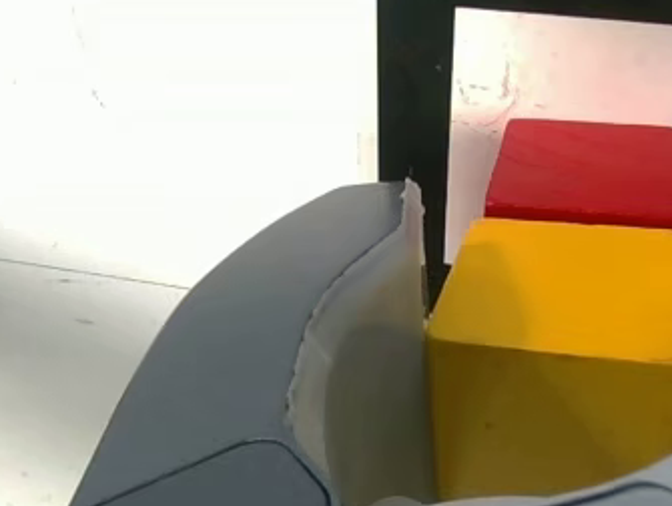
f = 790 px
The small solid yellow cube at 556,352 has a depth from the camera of 4.4 inches.
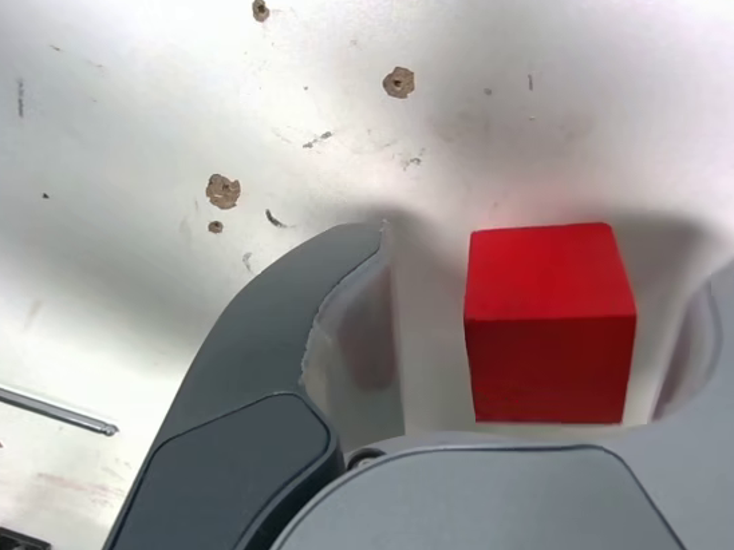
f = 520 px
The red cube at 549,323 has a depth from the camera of 4.7 inches.
